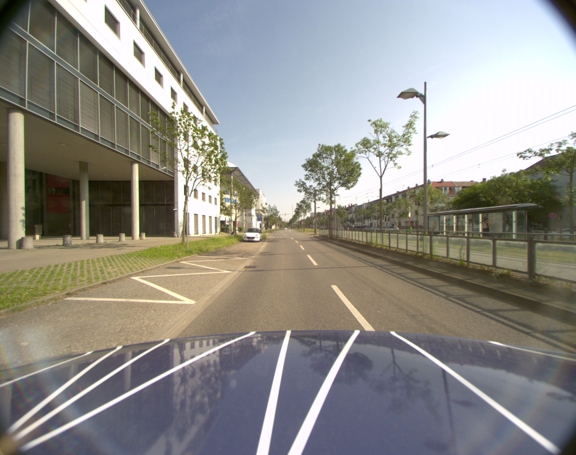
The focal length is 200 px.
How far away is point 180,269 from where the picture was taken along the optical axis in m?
8.05

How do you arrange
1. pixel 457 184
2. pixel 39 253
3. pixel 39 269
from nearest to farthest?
pixel 39 269
pixel 39 253
pixel 457 184

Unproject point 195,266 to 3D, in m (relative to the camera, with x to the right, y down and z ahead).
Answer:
(-4.01, 1.59, 8.68)

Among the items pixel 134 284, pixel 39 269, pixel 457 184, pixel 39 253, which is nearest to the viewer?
pixel 134 284

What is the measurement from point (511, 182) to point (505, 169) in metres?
1.89

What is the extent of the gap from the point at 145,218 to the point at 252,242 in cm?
1499

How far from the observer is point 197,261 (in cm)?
990

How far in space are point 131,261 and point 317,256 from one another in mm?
8623

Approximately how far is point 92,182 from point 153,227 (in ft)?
30.4

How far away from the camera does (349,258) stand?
34.2 feet

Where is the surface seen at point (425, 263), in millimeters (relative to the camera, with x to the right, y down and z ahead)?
(4741, 1168, 7040)

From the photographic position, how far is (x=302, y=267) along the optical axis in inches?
336

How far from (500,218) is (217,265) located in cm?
2168

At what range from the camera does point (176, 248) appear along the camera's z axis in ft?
39.7

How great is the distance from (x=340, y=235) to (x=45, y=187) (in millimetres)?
36003

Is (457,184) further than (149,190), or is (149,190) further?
(457,184)

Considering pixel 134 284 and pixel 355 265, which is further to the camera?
pixel 355 265

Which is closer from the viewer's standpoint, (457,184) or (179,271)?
(179,271)

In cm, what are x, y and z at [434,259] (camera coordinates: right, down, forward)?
(487, 100, 677)

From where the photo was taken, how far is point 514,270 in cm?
561

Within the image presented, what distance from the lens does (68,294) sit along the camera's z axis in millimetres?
4658

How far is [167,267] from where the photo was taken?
8.07 meters

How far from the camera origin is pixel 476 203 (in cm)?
3637
